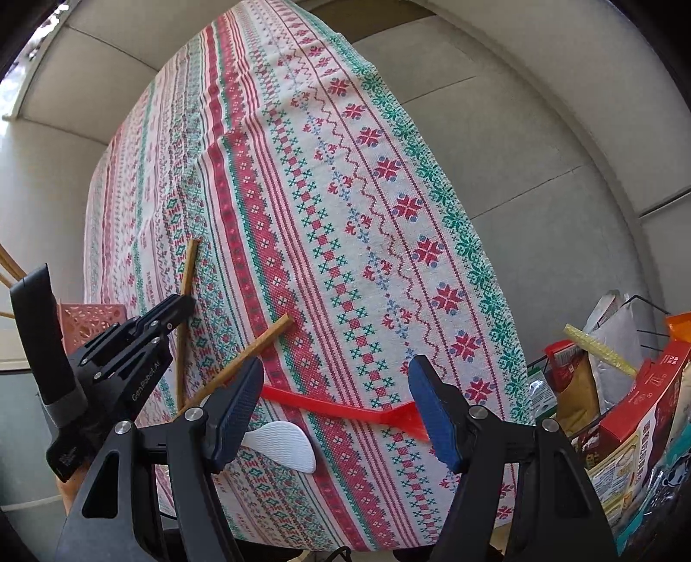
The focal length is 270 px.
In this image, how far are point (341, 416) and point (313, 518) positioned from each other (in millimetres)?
119

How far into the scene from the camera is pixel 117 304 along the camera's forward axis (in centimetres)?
25.7

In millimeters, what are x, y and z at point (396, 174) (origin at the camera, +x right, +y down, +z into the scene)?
(36, -73, 149)

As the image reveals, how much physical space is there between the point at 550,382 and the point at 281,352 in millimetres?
388

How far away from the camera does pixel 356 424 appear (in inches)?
6.26

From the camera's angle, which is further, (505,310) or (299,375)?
(299,375)

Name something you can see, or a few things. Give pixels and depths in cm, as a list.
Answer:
- white spoon (281,445): 17.8 cm

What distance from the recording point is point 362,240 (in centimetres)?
15.8

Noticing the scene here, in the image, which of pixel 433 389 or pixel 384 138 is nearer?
pixel 433 389

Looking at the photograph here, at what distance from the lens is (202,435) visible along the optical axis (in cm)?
6.7

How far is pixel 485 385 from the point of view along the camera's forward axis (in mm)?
130

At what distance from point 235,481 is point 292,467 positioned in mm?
87

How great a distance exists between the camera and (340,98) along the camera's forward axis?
0.531 ft

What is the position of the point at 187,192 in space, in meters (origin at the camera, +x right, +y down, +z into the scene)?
(-0.148, -0.098, 0.218)

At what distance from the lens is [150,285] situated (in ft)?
0.788

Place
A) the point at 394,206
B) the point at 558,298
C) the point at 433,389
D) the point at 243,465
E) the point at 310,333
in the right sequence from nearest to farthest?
1. the point at 433,389
2. the point at 394,206
3. the point at 310,333
4. the point at 243,465
5. the point at 558,298

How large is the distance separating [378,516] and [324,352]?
14.3 cm

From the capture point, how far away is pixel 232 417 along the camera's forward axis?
0.078 metres
